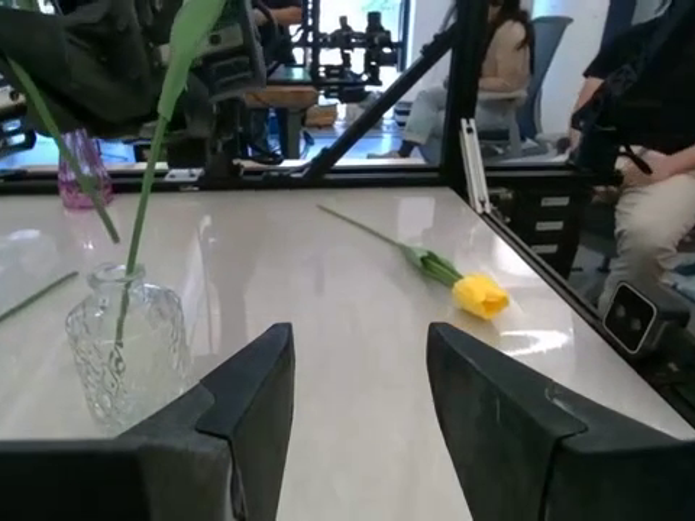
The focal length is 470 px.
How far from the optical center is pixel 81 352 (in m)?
0.239

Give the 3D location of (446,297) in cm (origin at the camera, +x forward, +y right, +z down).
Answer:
(44.9, 9.3, 3.5)

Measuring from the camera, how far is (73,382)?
0.323 metres

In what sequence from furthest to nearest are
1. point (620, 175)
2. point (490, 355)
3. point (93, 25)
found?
point (620, 175)
point (93, 25)
point (490, 355)

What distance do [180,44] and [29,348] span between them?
0.910 feet

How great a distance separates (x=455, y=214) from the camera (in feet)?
2.121

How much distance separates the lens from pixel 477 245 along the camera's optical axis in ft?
1.832

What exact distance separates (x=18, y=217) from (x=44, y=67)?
0.500 m

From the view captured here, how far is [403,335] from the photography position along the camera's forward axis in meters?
0.394

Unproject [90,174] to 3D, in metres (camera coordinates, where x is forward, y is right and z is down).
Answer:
(0.618, -0.352, -0.118)

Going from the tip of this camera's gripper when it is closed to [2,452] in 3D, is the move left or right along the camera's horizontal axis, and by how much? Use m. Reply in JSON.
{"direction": "left", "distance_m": 0.029}

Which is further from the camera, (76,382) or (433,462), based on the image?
(76,382)

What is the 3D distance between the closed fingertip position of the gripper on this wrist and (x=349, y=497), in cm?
18.2

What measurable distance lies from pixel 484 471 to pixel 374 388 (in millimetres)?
261

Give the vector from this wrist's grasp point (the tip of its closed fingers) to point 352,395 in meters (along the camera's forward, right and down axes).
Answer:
(0.217, 0.000, 0.074)

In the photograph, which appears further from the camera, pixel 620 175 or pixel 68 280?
pixel 620 175

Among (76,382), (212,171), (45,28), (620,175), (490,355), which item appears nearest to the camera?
(490,355)

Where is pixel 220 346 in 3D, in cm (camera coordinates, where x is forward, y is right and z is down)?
(36.9, -10.2, 6.9)

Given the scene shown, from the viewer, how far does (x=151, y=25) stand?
0.241 meters

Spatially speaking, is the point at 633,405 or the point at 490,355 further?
the point at 633,405

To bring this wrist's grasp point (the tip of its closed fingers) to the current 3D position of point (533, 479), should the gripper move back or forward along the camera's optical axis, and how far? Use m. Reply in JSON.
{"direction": "back", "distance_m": 0.045}

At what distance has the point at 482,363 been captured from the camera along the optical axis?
84mm

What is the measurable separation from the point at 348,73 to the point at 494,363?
225.3cm

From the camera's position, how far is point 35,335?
370 mm

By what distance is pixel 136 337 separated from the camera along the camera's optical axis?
239mm

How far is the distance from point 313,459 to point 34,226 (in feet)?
1.660

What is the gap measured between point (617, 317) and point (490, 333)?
0.318ft
